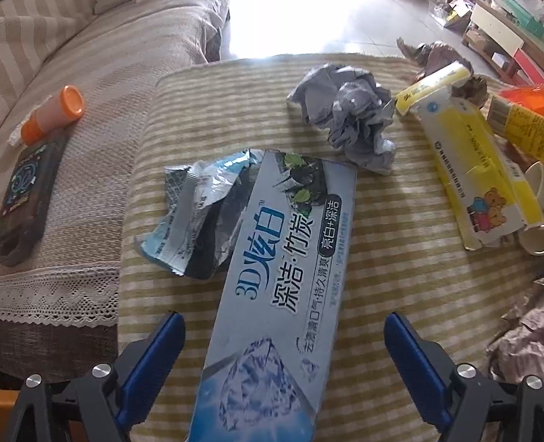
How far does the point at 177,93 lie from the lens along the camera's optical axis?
221 millimetres

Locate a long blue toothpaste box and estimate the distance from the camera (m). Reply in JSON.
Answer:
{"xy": [280, 298], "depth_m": 0.101}

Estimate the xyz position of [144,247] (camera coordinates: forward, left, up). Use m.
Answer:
(0.122, 0.062, -0.012)

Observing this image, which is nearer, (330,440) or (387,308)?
(330,440)

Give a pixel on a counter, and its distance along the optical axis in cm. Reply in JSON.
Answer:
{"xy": [374, 254], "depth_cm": 14.6}

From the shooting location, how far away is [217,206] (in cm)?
12.1

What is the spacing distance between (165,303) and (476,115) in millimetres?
259

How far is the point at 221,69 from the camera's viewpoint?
0.776 feet

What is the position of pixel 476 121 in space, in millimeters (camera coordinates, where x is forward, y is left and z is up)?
(158, -156, 82)

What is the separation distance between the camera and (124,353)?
0.250 feet

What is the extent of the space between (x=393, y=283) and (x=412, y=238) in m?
0.03

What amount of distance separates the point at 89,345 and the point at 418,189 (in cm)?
29.4

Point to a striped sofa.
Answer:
(63, 55)

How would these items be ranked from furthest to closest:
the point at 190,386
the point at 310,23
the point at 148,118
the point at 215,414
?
the point at 310,23, the point at 148,118, the point at 190,386, the point at 215,414

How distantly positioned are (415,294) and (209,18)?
0.74 m

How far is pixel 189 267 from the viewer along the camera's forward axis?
0.11m

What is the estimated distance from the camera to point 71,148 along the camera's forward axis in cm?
28.8

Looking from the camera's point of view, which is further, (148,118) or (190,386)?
(148,118)

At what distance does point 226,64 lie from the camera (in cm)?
24.1

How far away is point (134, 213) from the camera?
165mm
